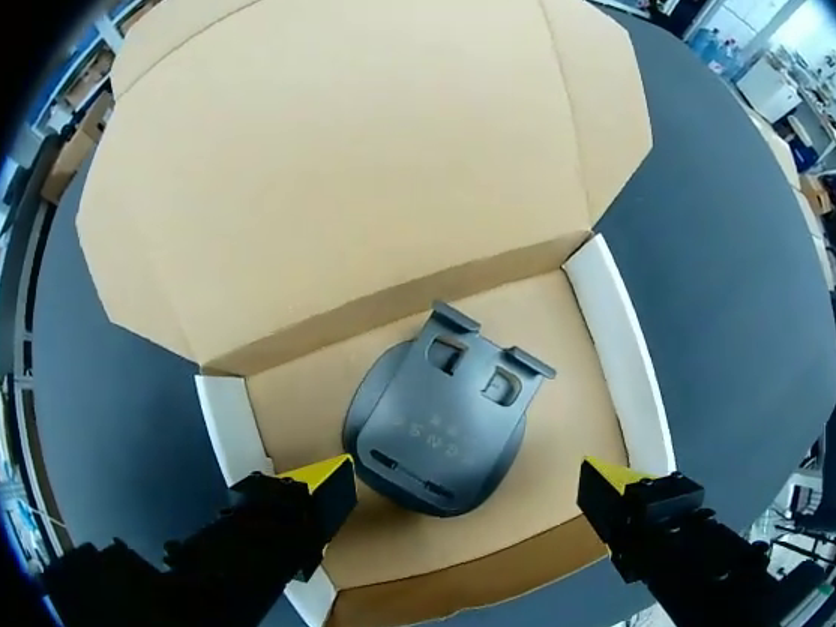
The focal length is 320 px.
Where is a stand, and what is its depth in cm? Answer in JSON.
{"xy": [434, 425], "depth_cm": 12.9}
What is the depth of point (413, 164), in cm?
9.4
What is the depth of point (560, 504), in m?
0.151
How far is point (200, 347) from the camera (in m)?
0.099
